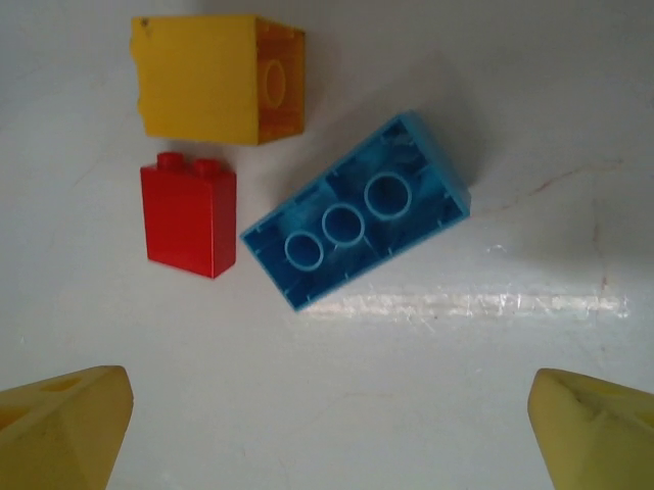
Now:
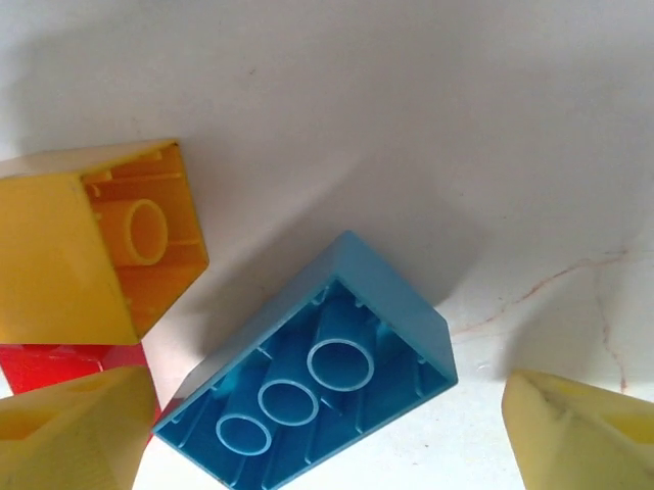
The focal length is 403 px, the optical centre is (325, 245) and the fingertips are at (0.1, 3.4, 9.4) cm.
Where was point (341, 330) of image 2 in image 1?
[395, 169]
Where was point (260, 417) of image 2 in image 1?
[319, 235]
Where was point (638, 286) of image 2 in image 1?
[627, 193]
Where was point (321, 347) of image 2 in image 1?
[377, 180]
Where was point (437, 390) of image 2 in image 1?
[453, 220]
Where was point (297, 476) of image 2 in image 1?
[336, 288]
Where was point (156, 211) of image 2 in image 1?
[282, 74]
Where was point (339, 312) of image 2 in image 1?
[396, 159]
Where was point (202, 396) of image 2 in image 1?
[282, 213]
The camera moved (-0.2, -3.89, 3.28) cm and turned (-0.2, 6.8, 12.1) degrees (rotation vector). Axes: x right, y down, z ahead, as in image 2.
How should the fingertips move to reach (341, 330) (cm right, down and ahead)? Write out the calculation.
Same point in image 1: (395, 169)
Lens distortion: small
Corrected for the turn = (395, 169) rotated by (0.2, -6.8, -12.1) degrees = (330, 161)
Parallax in y = 161 - 330 = -169 px
Pixels from centre = 161 - 245 = -84 px
Depth = (focal length * move down - pixels from centre * move ahead) / parallax = (403 * (-3.89) - (-84) * 3.28) / (-169) = (-1567.67 - (-275.52)) / (-169) = -1292.15 / (-169) = 7.6 cm
Right of the camera = (x - centre x) * depth / focal length = (341 - 325) * 7.6 / 403 = 0.3 cm
Down from the camera = (y - centre y) * depth / focal length = (330 - 245) * 7.6 / 403 = 1.6 cm
From the fingertips = (right, down, depth) - fingertips = (0.3, 1.6, 7.6) - (0.1, 3.4, 9.4) = (0.2, -1.8, -1.8) cm
Would closing now pinch that exact spot? no
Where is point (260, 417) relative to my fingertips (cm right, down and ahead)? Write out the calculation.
Same point in image 1: (319, 235)
Lens distortion: small
Corrected for the turn = (319, 235) rotated by (0.2, -6.8, -12.1) degrees = (269, 240)
Parallax in y = 240 - 417 = -177 px
Pixels from centre = 240 - 245 = -5 px
Depth = (focal length * move down - pixels from centre * move ahead) / parallax = (403 * (-3.89) - (-5) * 3.28) / (-177) = (-1567.67 - (-16.4)) / (-177) = -1551.27 / (-177) = 8.8 cm
Right of the camera = (x - centre x) * depth / focal length = (260 - 325) * 8.8 / 403 = -1.4 cm
Down from the camera = (y - centre y) * depth / focal length = (417 - 245) * 8.8 / 403 = 3.8 cm
From the fingertips = (right, down, depth) - fingertips = (-1.4, 3.8, 8.8) - (0.1, 3.4, 9.4) = (-1.5, 0.4, -0.6) cm
Would closing now pinch that exact spot? yes
